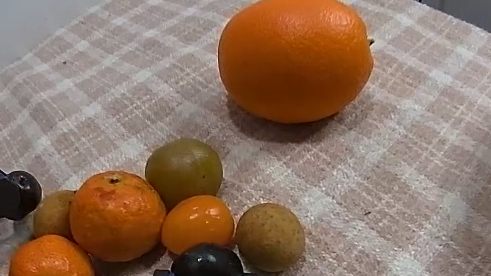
Swiping on a touchscreen showing this image from the small brown round fruit @ (269, 238) straight over to the large speckled orange @ (115, 212), would the swipe go right or left? Left
If the photo were cut along a vertical line running between the small brown round fruit @ (269, 238) and the large speckled orange @ (115, 212), which piece would hold the small brown round fruit @ (269, 238), the right or left one? Right
